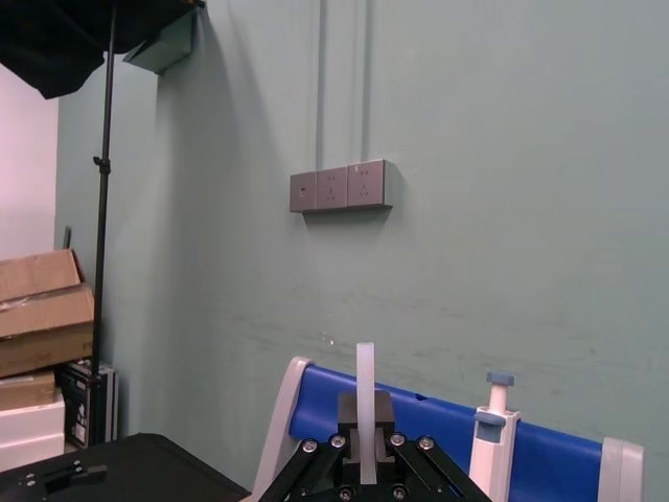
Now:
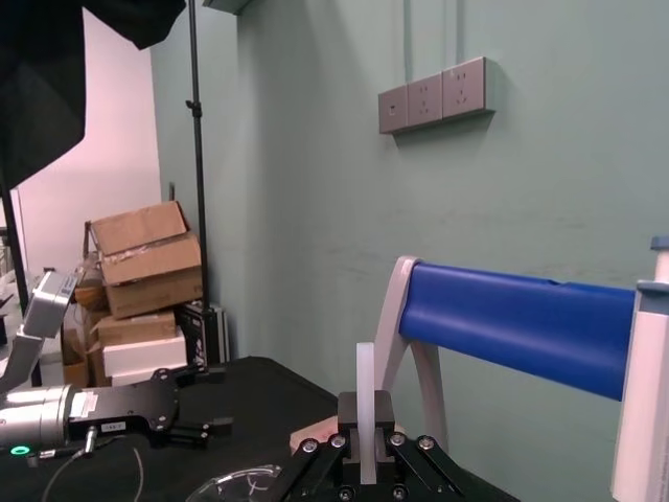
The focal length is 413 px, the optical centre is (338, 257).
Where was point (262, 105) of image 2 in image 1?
[177, 164]
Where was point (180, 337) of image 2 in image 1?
[59, 402]
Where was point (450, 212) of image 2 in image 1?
[351, 292]
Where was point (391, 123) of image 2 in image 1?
[301, 204]
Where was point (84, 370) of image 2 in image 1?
out of view
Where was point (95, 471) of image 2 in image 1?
out of view
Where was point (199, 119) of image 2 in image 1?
[106, 176]
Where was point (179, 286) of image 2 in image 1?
[64, 343]
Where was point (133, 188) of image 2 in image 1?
[20, 229]
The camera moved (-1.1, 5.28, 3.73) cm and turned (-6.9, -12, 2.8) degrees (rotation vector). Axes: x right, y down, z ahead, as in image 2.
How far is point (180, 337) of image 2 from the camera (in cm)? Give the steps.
Match in image 1: (59, 402)
Lens distortion: small
With the camera's turn undone = (59, 402) rotated by (6.9, 12, -2.8) degrees = (182, 346)
Parallax in y = 346 − 337 = 9 px, too small to triangulate
Depth ≈ 173.0 cm
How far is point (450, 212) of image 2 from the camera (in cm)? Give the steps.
Match in image 1: (351, 292)
Lens distortion: small
With the camera's turn undone = (351, 292) rotated by (6.9, 12, -2.8) degrees = (440, 239)
Parallax in y = 239 − 212 = 27 px
Pixels from centre = 239 − 257 = -18 px
Depth = (focal length × move down − pixels from centre × move ahead) ÷ parallax = (413 × 5.28 − (-18) × 3.73) ÷ 27 = (2180.64 − (-67.14)) ÷ 27 = 2247.78 ÷ 27 = 83.3 cm
